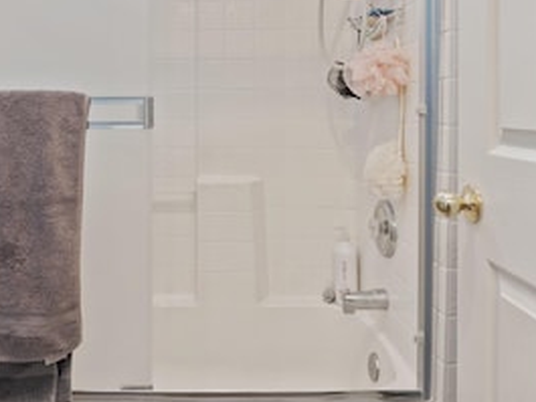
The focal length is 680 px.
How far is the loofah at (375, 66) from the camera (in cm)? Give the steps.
Opposite edges: (346, 68), (412, 69)
Physical size ≈ 16.3 cm
Size in the image = sqrt((412 - 346)^2 + (69 - 68)^2) = 66 px
Depth = focal length * physical size / size in the image = 680 * 16.3 / 66 = 167.9 cm
